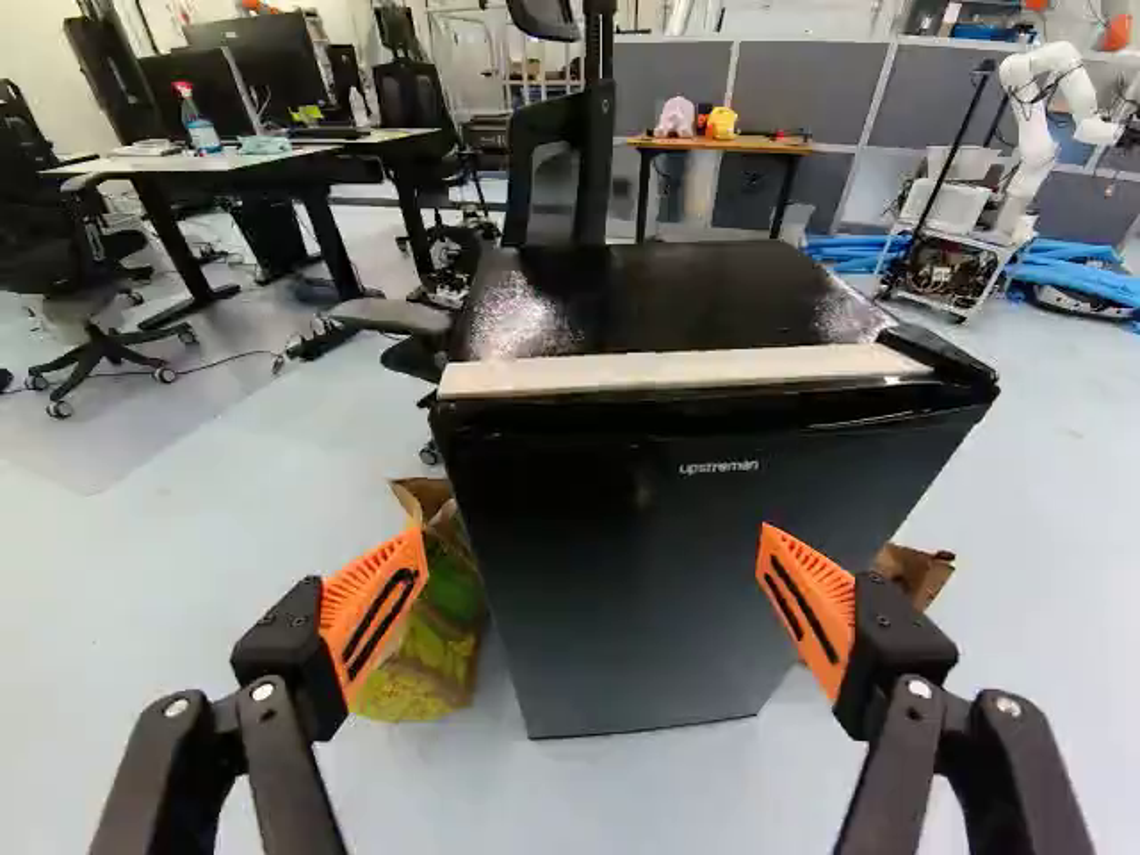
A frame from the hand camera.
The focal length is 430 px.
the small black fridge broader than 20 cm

yep

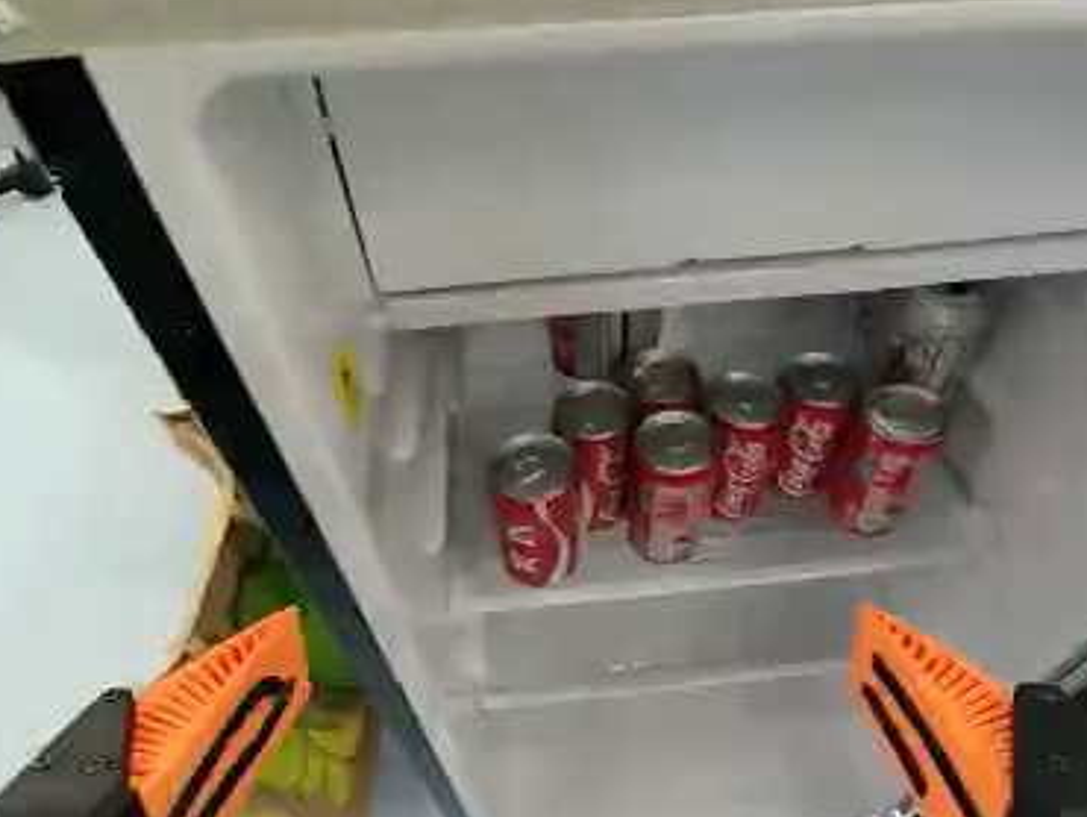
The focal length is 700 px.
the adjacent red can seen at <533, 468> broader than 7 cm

nope

